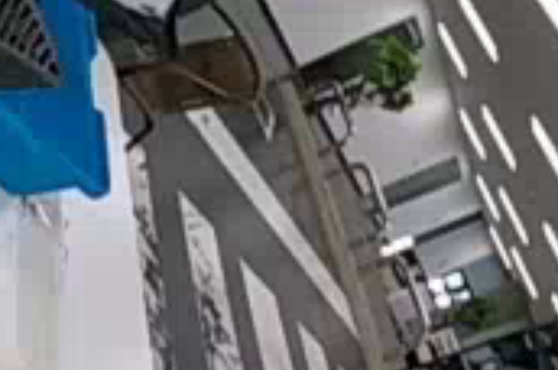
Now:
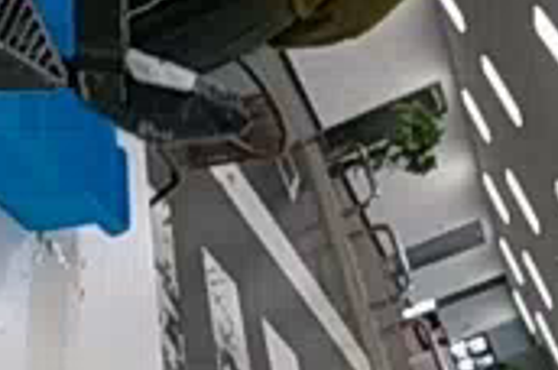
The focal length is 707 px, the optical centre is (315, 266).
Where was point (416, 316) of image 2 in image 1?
[394, 254]
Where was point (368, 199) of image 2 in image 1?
[344, 138]
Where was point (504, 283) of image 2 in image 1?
[481, 219]
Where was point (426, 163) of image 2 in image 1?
[402, 100]
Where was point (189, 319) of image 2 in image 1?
[168, 263]
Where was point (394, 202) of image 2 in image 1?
[370, 140]
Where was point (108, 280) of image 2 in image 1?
[90, 238]
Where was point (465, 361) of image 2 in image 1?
[442, 297]
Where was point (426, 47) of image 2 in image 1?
out of view
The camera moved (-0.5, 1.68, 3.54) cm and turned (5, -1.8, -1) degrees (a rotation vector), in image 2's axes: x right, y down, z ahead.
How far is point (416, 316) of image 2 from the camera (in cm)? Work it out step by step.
Match in image 1: (394, 254)
Lens distortion: small
Without the rotation = (394, 254) rotated by (-5, 1.8, 1) degrees = (416, 317)
Disparity in y = 317 − 316 = 1 px, too small to triangulate
Depth ≈ 827.1 cm
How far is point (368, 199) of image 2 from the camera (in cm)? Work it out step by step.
Match in image 1: (344, 138)
Lens distortion: small
Without the rotation = (344, 138) rotated by (-5, 1.8, 1) degrees = (367, 201)
Disparity in y = 201 − 199 = 2 px, too small to triangulate
Depth ≈ 821.3 cm
